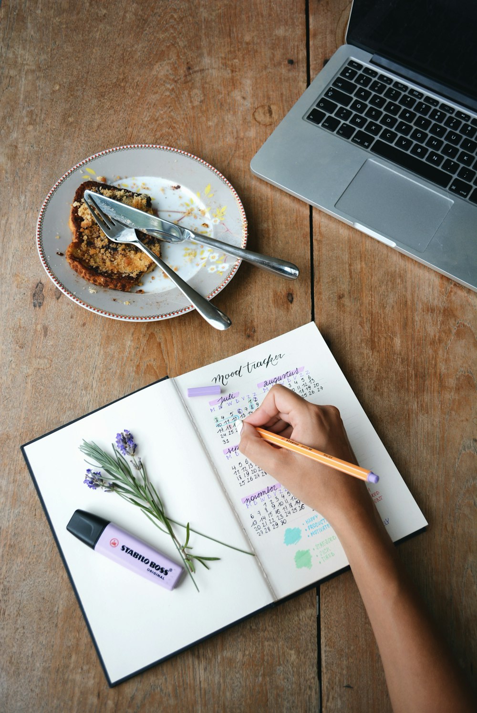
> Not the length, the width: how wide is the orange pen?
0.4 in
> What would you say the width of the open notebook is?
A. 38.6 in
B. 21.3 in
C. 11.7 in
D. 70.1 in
C
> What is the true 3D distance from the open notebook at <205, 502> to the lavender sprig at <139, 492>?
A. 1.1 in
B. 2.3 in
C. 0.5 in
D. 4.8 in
B
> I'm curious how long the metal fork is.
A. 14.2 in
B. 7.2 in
B
